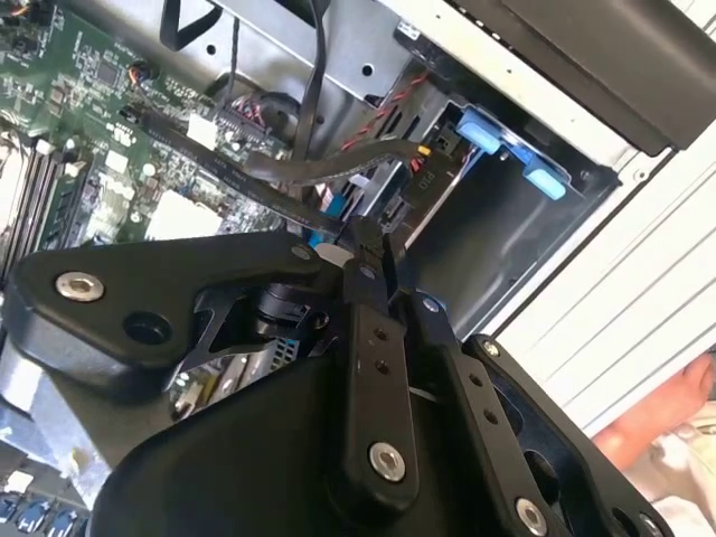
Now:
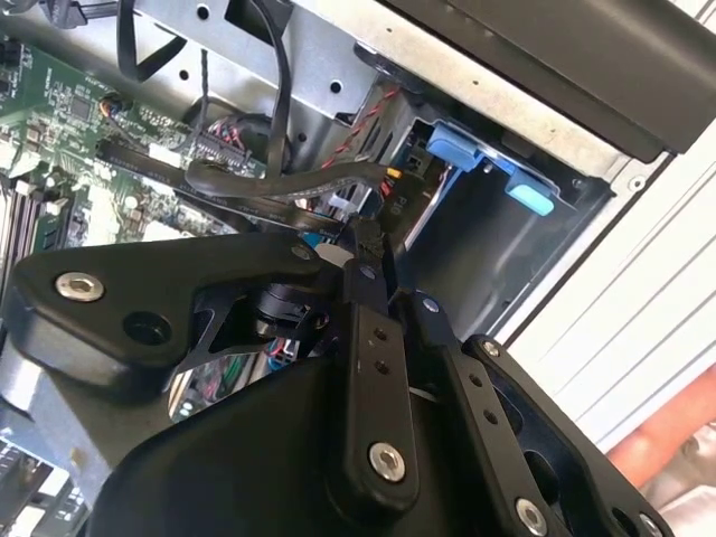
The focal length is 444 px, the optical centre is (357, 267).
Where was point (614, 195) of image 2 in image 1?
[621, 184]
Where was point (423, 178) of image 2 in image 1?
[451, 157]
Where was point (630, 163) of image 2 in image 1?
[637, 156]
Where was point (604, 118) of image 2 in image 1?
[619, 112]
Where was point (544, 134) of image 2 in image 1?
[564, 123]
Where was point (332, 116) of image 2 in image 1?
[361, 98]
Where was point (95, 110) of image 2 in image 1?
[122, 76]
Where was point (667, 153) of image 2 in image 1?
[670, 149]
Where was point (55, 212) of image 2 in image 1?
[73, 173]
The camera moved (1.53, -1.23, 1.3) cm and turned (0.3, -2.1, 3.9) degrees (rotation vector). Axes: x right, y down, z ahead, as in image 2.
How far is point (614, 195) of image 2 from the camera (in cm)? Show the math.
Match in image 1: (621, 184)
Lens distortion: small
Corrected for the turn = (621, 184) rotated by (-0.3, 2.1, -3.9) degrees = (637, 166)
Parallax in y = 166 - 195 = -29 px
Pixels from centre = 166 - 267 = -101 px
Depth = (focal length · move down - pixels from centre · move ahead) / parallax = (444 · (-1.23) - (-101) · 1.3) / (-29) = (-546.12 - (-131.3)) / (-29) = -414.82 / (-29) = 14.3 cm
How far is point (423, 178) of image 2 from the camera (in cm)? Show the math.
Match in image 1: (451, 157)
Lens distortion: small
Corrected for the turn = (451, 157) rotated by (-0.3, 2.1, -3.9) degrees = (460, 152)
Parallax in x = 460 - 423 = 37 px
Pixels from centre = 460 - 357 = 103 px
Depth = (focal length · move right - pixels from centre · move ahead) / parallax = (444 · 1.53 - 103 · 1.3) / 37 = (679.32 - 133.9) / 37 = 545.42 / 37 = 14.7 cm
